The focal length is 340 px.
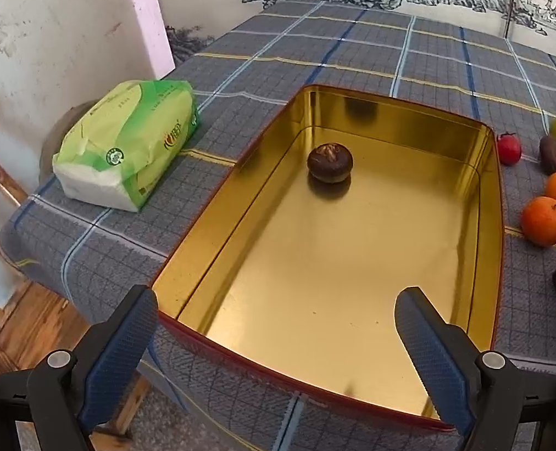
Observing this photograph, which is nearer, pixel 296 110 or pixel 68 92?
pixel 296 110

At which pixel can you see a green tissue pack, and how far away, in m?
(128,149), 0.257 m

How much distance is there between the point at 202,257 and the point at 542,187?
0.31 metres

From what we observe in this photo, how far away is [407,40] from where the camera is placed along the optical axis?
0.47 meters

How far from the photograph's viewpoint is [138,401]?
0.71m

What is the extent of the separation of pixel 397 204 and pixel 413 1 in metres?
0.66

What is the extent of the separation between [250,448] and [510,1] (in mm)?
922

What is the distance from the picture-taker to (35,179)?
2.472 feet

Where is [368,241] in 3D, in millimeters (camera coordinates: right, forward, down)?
(65, 237, 12)

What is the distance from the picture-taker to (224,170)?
0.29 meters

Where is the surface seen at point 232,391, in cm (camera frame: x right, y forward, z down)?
(-2.7, 18.6, 10.1)

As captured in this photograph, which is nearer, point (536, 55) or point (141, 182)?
point (141, 182)

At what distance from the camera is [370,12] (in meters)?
0.58

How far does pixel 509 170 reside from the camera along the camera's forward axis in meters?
0.27

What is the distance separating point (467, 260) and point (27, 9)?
0.99m

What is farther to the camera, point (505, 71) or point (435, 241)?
point (505, 71)

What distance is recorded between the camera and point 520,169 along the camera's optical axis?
0.27 metres

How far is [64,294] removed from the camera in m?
0.26
